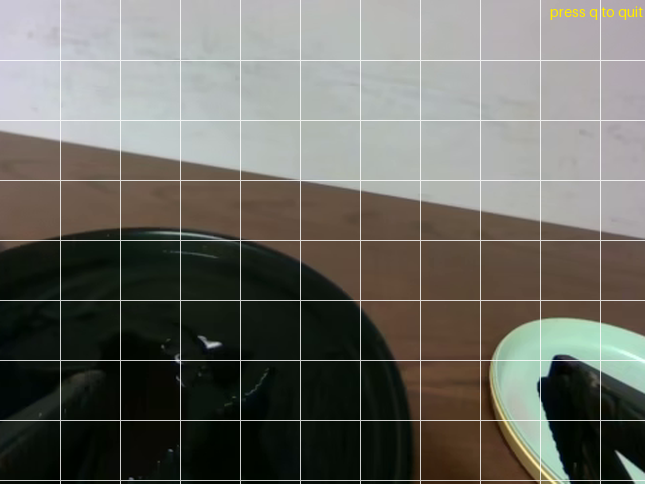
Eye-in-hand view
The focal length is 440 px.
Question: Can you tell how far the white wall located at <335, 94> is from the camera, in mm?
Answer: 556 mm

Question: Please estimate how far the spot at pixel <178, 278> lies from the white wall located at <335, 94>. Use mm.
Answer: 314 mm

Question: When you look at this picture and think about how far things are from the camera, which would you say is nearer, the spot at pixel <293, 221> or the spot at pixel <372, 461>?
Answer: the spot at pixel <372, 461>

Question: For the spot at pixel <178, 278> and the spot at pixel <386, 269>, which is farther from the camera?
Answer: the spot at pixel <386, 269>

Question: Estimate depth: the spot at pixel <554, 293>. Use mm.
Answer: 463 mm

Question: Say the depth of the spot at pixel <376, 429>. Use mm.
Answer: 280 mm

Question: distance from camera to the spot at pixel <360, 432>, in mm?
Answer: 279 mm

